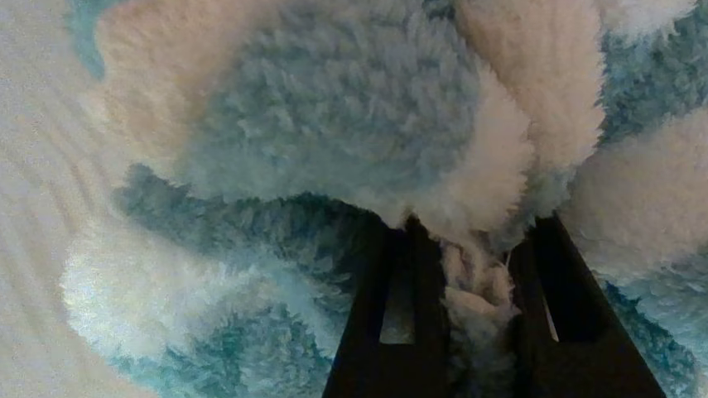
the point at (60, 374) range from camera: 40.7cm
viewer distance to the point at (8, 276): 40.5cm
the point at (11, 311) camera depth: 40.7cm
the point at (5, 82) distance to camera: 39.2cm
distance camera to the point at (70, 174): 39.2cm
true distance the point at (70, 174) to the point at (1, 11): 11.6cm
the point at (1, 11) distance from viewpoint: 38.8cm
